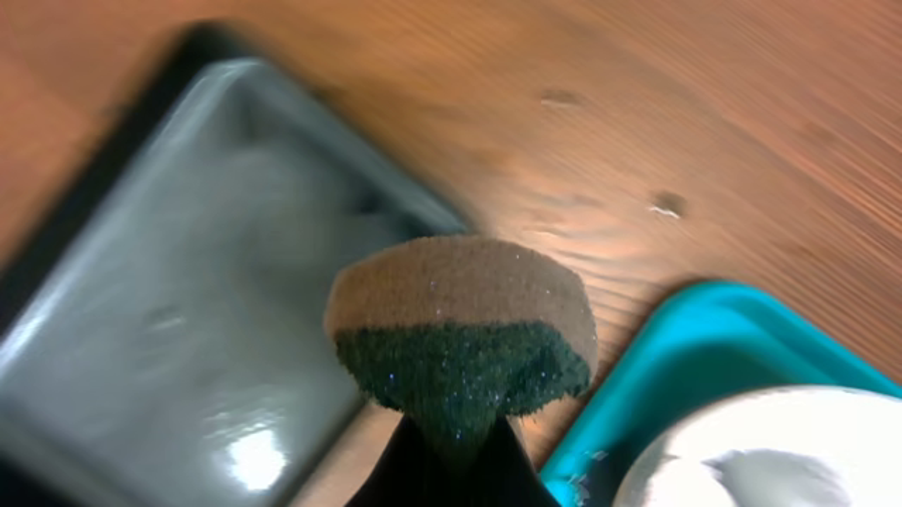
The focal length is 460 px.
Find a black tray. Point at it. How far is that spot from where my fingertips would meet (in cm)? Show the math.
Where the fingertips would meet: at (447, 416), depth ≈ 9.5 cm
Black tray: at (183, 282), depth ≈ 25.4 cm
Ahead = object depth - fingertip depth = 25.4 - 9.5 = 15.9 cm
Right of the fingertips ≈ -14.9 cm
Down from the fingertips ≈ -1.8 cm
Total distance = sqrt(ahead^2 + right^2 + down^2) = sqrt(15.9^2 + (-14.9)^2 + (-1.8)^2) = 21.9 cm
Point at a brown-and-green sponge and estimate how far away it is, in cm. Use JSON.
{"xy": [462, 317], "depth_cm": 7.4}
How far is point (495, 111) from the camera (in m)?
0.260
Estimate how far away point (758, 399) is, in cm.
25.5
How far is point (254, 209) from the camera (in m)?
0.252
